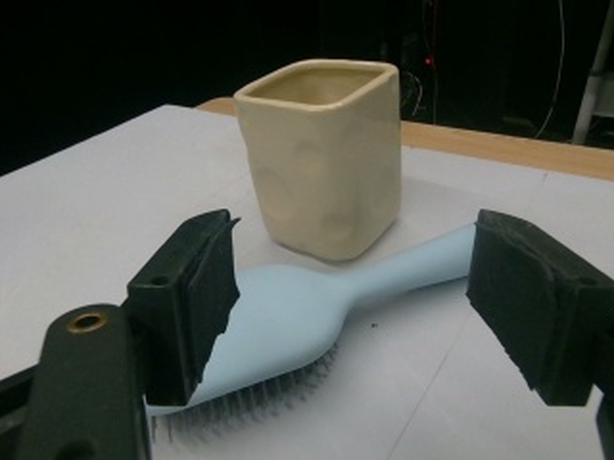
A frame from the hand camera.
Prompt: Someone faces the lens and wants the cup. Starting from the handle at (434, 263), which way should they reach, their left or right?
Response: Right

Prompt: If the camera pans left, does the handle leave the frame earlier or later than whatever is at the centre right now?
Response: Earlier

